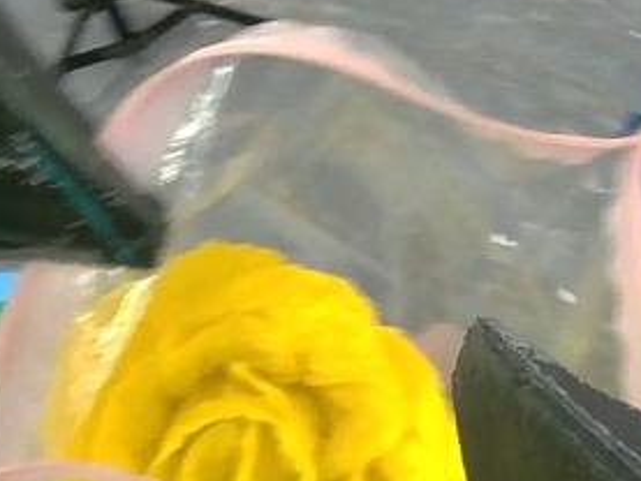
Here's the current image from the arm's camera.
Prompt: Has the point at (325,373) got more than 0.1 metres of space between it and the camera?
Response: yes

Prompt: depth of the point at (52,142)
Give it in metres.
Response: approx. 0.207 metres

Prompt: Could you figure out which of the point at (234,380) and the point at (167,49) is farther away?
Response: the point at (167,49)

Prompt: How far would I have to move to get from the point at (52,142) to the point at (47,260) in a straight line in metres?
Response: approx. 0.030 metres

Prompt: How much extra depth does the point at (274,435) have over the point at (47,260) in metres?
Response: approx. 0.086 metres

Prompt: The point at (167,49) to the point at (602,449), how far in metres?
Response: approx. 0.587 metres

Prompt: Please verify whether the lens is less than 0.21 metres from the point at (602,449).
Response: yes

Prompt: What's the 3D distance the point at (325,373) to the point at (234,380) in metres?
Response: approx. 0.028 metres

